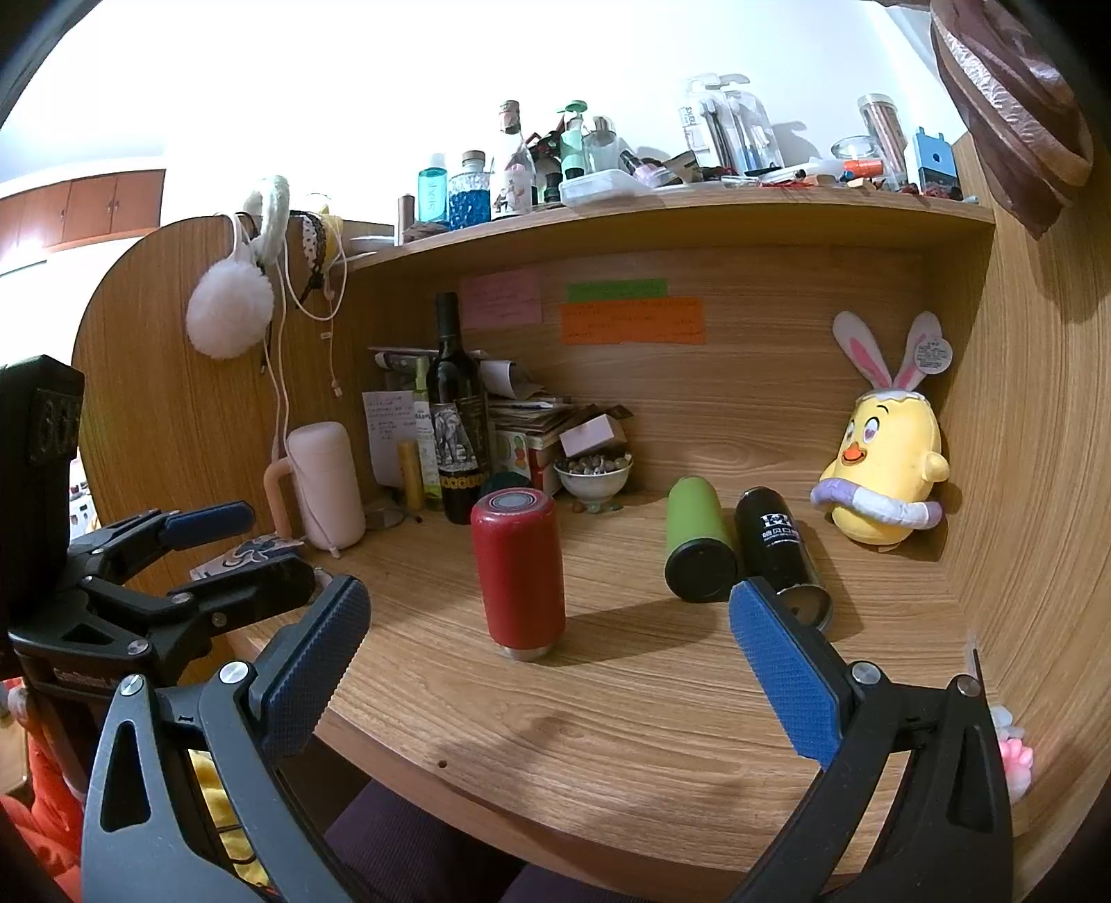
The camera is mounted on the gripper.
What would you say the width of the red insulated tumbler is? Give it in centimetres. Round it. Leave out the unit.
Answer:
6
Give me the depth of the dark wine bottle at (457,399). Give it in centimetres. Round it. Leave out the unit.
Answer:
50
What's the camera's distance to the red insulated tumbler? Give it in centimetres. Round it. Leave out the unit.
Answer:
27
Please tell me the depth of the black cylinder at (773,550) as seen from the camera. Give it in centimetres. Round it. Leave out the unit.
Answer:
32
